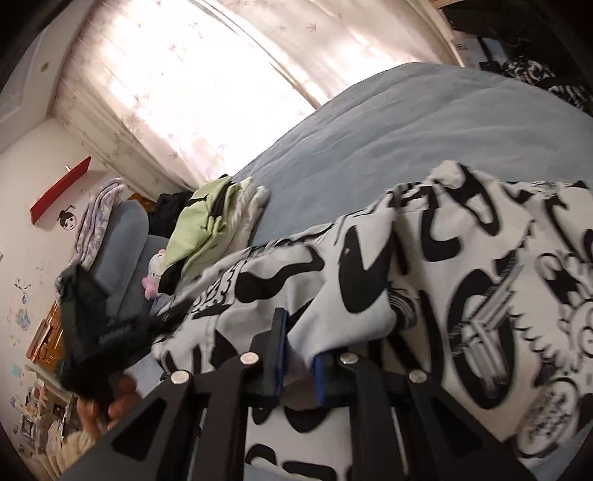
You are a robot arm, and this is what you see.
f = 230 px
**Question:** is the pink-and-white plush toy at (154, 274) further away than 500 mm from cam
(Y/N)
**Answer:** Y

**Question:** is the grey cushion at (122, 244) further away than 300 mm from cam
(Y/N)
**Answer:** Y

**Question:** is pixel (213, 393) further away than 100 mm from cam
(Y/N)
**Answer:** N

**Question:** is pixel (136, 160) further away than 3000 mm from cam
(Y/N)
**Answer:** N

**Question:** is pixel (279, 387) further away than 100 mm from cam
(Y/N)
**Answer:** N

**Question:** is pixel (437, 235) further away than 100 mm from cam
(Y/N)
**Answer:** Y

